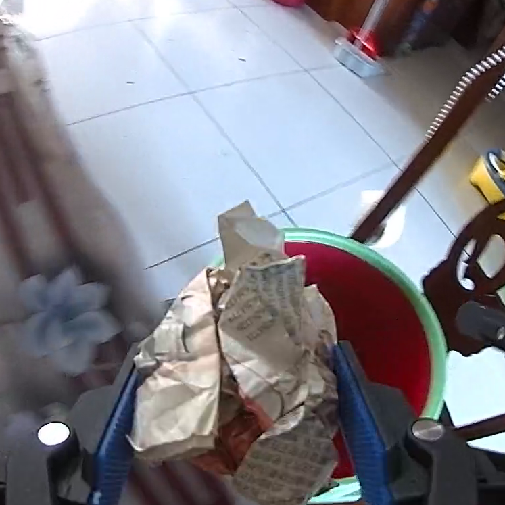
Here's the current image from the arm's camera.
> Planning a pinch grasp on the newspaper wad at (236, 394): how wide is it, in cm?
4.7 centimeters
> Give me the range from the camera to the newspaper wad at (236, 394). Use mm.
91 millimeters
